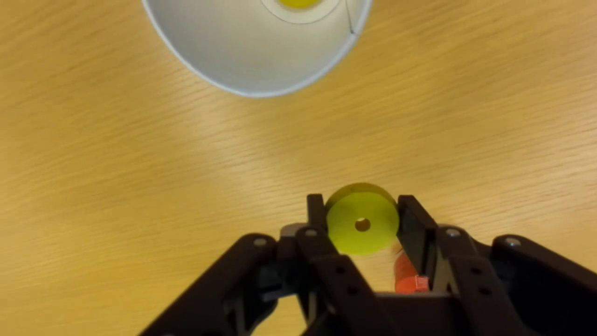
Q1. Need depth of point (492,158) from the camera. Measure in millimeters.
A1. The depth is 250 millimeters.

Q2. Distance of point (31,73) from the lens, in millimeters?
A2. Somewhere near 284 millimeters.

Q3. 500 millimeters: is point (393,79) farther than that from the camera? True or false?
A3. False.

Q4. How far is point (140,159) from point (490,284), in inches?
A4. About 11.6 inches apart.

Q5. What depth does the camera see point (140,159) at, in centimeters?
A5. I'd say 30.8 centimeters.

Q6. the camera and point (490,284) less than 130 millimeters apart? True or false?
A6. True.

